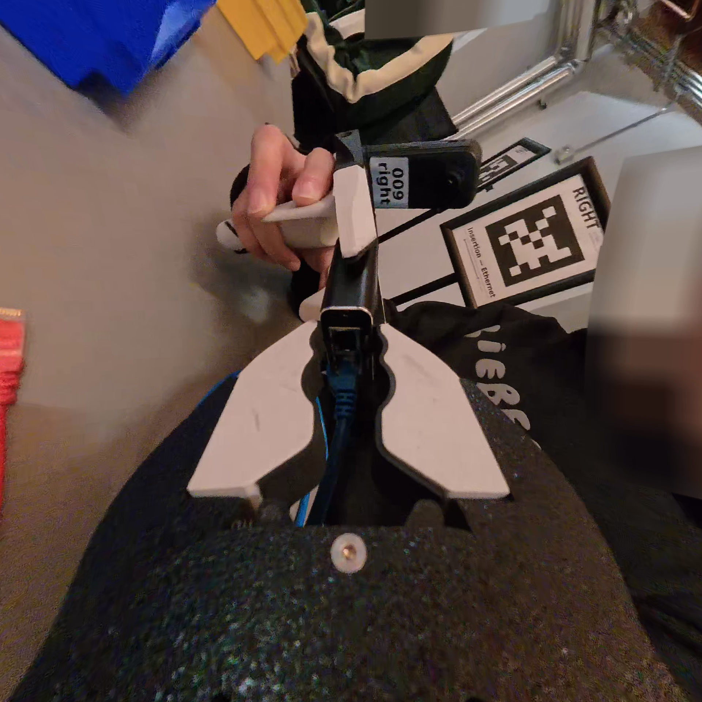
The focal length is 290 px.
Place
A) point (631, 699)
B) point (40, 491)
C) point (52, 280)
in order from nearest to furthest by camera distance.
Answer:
1. point (631, 699)
2. point (40, 491)
3. point (52, 280)

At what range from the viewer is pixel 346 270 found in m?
0.128

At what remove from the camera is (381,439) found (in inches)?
2.89

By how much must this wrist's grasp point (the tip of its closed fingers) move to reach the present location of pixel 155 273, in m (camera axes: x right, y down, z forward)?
(-0.129, -0.040, 0.051)

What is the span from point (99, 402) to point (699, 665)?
19.37 inches

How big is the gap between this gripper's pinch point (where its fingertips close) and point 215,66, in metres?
0.408

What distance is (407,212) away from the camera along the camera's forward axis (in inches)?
130.24

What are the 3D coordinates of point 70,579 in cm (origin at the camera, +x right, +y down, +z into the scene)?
(-11.4, 9.3, 11.9)

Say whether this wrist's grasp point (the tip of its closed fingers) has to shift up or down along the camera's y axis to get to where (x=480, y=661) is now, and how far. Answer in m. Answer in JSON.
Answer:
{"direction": "down", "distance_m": 0.051}

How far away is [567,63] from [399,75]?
3398 millimetres

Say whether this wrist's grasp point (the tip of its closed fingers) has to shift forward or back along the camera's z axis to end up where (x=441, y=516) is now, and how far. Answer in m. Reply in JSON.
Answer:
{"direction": "back", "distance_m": 0.085}

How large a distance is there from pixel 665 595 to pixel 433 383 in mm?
377

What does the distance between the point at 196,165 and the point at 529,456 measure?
0.324m

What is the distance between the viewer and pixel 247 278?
0.906ft

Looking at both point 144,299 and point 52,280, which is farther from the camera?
point 144,299

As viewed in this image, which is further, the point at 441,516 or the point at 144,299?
the point at 144,299

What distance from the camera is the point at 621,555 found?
11.11 inches

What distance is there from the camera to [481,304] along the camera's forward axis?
0.687m

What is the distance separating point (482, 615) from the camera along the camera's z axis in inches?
1.67

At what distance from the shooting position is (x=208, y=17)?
1.214ft

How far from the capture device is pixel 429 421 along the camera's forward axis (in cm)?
7.8

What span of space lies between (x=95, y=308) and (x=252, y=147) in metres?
0.122

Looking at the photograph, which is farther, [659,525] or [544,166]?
[544,166]

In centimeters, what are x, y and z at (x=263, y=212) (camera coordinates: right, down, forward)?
(-4.5, -7.1, 15.2)

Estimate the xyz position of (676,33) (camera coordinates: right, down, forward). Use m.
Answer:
(2.507, -2.443, 2.266)

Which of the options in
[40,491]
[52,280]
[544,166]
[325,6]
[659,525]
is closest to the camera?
[40,491]

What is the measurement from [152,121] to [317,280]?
17.9 cm
